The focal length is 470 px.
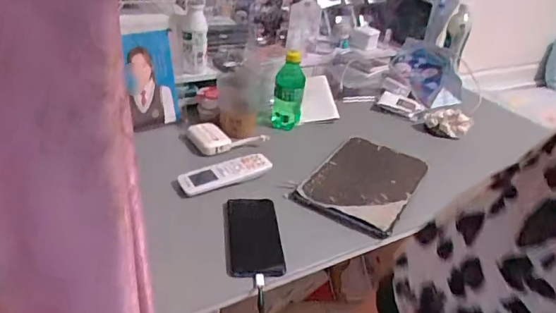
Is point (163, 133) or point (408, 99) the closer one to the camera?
point (163, 133)

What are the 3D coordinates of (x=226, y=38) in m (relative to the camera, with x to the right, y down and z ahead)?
(-0.120, -0.274, 1.081)

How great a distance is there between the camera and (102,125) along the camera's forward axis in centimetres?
35.8

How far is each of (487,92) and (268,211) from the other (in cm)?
136.7

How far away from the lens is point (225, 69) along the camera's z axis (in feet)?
3.289

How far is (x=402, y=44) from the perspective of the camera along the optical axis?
127.4cm

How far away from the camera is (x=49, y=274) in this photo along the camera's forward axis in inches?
15.73

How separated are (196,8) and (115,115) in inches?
24.19

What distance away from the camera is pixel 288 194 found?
789mm

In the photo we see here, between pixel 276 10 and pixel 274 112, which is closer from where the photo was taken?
pixel 274 112

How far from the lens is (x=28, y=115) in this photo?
0.340 metres

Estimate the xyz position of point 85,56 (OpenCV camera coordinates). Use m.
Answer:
(-0.135, -0.070, 0.327)

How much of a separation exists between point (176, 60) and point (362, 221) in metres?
0.504

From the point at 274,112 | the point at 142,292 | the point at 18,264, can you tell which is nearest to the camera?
the point at 18,264

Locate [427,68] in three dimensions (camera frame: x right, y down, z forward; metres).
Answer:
(0.384, -0.226, 1.199)

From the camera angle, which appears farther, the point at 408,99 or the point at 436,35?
the point at 436,35

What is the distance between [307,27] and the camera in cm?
121.4

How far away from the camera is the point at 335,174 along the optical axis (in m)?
0.837

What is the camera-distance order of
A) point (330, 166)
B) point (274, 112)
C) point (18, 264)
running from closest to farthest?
1. point (18, 264)
2. point (330, 166)
3. point (274, 112)

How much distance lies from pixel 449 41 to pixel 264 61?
56.4 cm

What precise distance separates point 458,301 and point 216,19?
97.8 cm

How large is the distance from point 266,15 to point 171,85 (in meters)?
0.373

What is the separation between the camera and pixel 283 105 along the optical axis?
96.4cm
